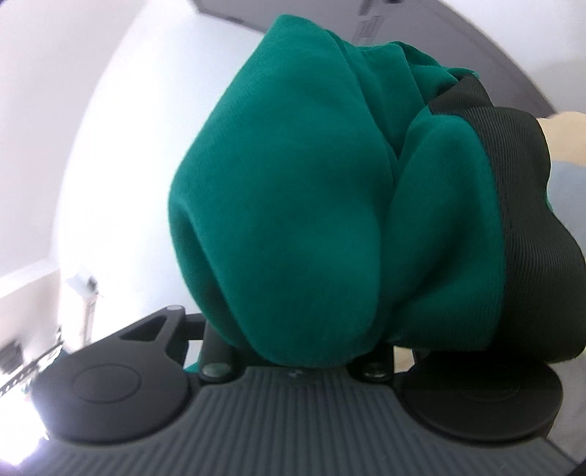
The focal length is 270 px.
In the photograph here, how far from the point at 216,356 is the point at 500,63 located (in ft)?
3.870

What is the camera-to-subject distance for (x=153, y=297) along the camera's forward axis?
1810 millimetres

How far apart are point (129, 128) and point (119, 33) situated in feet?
2.843

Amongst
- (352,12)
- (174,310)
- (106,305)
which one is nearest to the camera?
(174,310)

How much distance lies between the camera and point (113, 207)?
1.715 metres

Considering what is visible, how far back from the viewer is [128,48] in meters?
1.501

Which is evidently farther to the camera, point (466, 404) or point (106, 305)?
point (106, 305)

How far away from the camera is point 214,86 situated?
163.3 cm

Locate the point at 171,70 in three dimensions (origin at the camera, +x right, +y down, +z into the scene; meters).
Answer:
(-0.944, -1.192, 1.602)

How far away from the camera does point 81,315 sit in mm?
1659

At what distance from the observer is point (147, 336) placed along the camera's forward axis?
7.2 cm

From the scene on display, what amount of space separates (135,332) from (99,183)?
2.246 m

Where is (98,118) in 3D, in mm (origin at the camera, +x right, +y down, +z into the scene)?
(-1619, -905, 1609)

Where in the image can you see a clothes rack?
(33,370)

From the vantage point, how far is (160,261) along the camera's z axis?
5.835ft

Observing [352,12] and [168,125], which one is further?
[168,125]

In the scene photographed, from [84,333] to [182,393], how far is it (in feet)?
8.766

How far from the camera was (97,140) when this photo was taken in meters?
1.639
